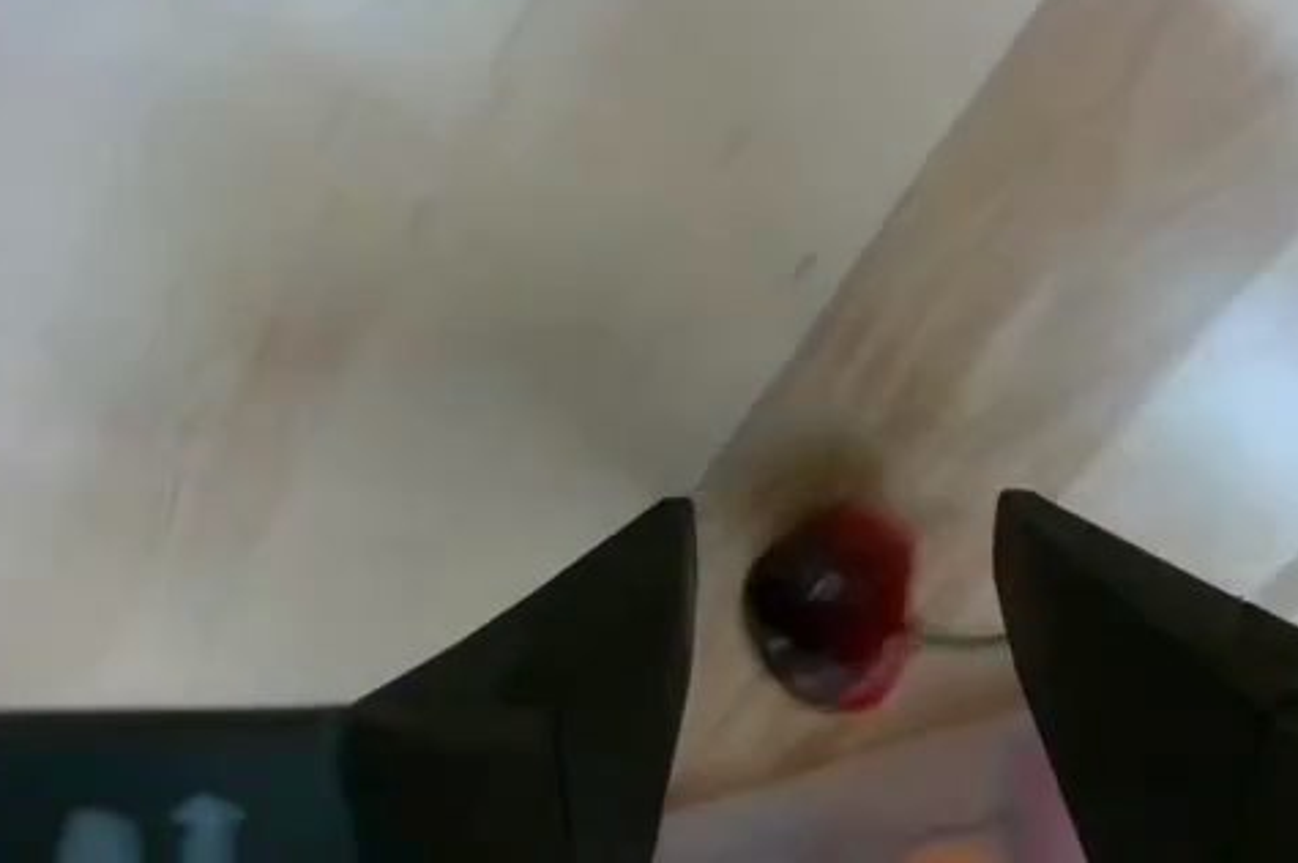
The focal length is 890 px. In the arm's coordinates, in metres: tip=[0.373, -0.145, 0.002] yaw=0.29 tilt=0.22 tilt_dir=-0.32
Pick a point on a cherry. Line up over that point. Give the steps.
Cherry: at (829, 607)
Going straight down, the gripper lands at: (818, 479)
Error right in the picture ≈ 0.000 m
Error up in the picture ≈ -0.016 m
Picture right, in the arm's axes = (cos(yaw), sin(yaw)) = (cos(0.29), sin(0.29)) = (0.958, 0.286)
Picture up, in the arm's axes = (-sin(yaw), cos(yaw)) = (-0.286, 0.958)
Move = error right * picture right + error up * picture up = 0.000 * (0.958, 0.286) + (-0.016) * (-0.286, 0.958) = (0.005, -0.015) m
Goal = tip + move = (0.373, -0.145) + (0.005, -0.015) = (0.378, -0.160) m
Length of the move = sqrt(0.005^2 + (-0.015)^2) = 0.016 m
Lined up to begin with (within 0.02 m)? 0.016 < 0.02, so yes
